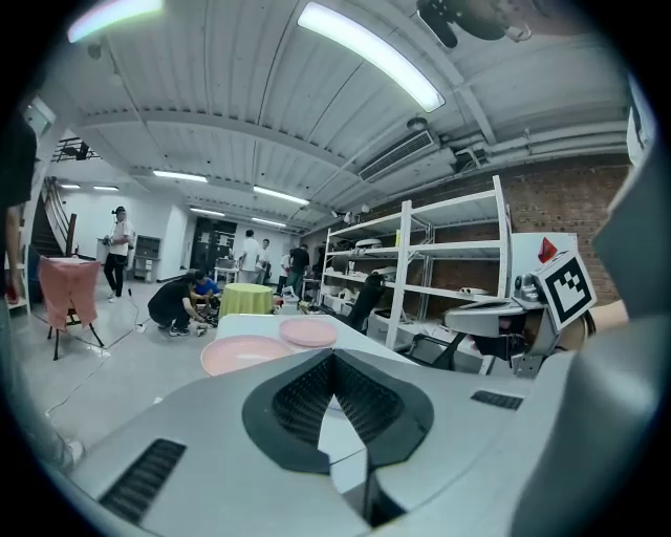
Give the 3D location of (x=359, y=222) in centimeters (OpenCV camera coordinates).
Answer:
(46.0, -89.1, 304.4)

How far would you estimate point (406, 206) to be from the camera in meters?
1.71

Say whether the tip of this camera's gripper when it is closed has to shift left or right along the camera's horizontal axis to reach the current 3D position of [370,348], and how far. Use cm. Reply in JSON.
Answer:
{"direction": "right", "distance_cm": 13.2}

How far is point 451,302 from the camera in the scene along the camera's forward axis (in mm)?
1694

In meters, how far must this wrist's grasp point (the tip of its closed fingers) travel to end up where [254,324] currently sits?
0.69

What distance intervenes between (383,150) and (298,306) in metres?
2.88

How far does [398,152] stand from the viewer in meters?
1.67

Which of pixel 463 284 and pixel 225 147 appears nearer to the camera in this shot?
pixel 463 284

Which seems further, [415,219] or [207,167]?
[207,167]

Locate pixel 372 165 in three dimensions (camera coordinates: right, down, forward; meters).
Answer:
(0.546, -1.521, 2.070)

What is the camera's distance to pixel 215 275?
3.42 m

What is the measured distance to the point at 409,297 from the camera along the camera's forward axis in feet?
7.30

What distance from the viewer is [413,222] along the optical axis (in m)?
1.96

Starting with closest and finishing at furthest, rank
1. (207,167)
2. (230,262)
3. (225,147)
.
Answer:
1. (225,147)
2. (207,167)
3. (230,262)

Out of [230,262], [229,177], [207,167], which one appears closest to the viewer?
[207,167]

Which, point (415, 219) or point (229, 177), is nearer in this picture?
point (415, 219)

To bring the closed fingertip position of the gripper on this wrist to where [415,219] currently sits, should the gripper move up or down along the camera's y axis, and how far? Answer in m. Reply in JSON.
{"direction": "up", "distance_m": 0.671}

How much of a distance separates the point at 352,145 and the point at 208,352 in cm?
268.4

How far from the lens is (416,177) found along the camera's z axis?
198.9 cm

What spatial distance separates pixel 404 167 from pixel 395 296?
172.5 cm

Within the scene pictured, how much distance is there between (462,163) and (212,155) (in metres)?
4.17

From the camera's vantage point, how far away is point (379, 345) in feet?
2.06

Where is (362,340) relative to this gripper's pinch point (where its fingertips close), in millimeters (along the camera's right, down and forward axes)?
(111, 274, 561)

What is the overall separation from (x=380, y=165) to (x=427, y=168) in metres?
0.66

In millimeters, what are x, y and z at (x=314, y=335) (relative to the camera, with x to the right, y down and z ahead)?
(-95, 293, 653)

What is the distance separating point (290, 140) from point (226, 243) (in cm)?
520.0

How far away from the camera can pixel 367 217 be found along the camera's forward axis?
335.5 cm
